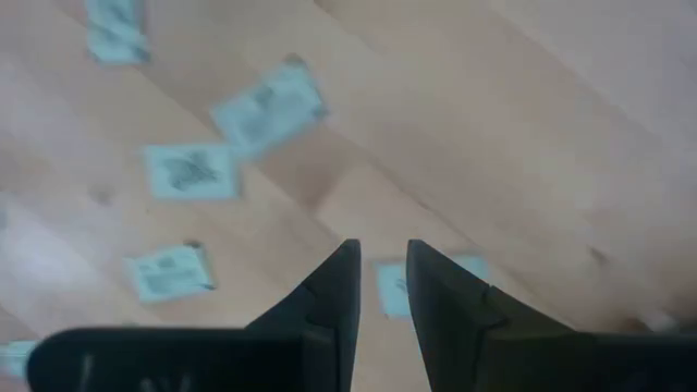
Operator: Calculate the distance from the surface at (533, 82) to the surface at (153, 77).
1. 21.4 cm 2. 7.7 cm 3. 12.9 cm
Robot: 1
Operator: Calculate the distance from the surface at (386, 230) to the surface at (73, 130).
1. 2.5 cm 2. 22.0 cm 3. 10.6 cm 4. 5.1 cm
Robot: 2
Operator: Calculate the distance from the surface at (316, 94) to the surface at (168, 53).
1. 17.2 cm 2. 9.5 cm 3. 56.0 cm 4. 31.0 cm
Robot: 2
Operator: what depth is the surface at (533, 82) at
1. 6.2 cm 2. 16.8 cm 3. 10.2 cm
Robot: 2
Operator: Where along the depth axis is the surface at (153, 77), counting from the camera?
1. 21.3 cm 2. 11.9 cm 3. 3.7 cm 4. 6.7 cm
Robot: 1
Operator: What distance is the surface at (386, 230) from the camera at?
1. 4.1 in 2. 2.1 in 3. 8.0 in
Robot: 3
